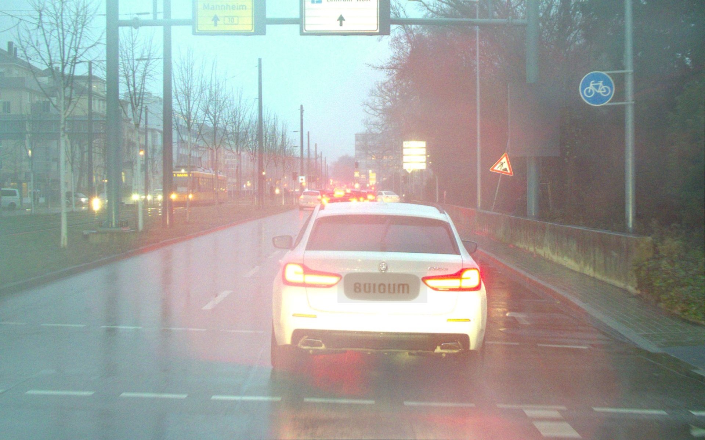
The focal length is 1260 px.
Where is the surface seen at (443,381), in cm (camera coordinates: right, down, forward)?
(72, 127, 969)

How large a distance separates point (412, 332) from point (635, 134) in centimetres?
1689

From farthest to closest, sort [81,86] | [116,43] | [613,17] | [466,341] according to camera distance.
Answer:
[116,43], [81,86], [613,17], [466,341]

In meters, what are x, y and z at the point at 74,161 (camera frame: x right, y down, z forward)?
(-6.15, -1.20, 28.06)

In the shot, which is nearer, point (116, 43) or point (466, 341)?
point (466, 341)

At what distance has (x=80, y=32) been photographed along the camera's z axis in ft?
92.4

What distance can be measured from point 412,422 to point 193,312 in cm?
188

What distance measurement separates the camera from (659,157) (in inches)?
893

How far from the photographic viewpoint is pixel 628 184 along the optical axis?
27.1 m

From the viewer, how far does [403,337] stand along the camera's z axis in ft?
31.6

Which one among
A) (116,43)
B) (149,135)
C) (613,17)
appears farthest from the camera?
(149,135)

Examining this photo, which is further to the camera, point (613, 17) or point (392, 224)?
point (613, 17)

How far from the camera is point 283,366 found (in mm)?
9730

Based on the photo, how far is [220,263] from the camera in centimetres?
989

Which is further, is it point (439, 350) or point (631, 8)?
point (631, 8)

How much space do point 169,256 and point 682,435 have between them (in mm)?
24921

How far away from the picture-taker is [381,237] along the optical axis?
975 centimetres

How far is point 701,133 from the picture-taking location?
18.3 meters

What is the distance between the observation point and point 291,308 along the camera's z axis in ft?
32.0

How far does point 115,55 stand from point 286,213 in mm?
23618

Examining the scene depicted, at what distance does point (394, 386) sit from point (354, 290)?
0.79 m

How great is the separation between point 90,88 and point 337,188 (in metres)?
23.6

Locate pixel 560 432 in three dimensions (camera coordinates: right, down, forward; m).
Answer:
(1.52, 1.56, 9.09)
